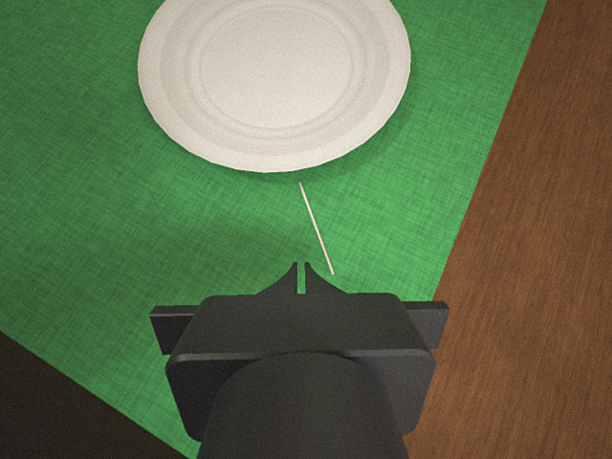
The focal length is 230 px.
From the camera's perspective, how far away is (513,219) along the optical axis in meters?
0.834

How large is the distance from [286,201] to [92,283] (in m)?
0.166

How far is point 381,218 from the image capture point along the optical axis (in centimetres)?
19.5

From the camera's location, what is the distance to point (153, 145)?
0.212 metres

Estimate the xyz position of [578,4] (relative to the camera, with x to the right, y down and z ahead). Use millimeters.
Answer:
(1242, -1028, 1068)

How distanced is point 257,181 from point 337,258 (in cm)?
9.5

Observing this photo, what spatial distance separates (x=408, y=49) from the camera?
21.1 centimetres

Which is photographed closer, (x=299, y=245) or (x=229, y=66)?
(x=299, y=245)

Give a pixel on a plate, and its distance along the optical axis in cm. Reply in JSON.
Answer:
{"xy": [273, 77], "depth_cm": 22.4}

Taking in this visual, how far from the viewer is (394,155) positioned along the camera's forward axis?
208 mm

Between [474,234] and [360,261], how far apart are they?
0.840 meters

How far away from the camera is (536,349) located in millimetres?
736

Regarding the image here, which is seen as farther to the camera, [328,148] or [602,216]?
[602,216]

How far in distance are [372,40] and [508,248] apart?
90.0 cm

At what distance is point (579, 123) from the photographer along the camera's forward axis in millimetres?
923

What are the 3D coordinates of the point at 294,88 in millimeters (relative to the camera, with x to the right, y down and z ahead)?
(-11, -133, 221)

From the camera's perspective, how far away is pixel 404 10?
24.8cm

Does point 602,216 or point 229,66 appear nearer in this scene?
point 229,66
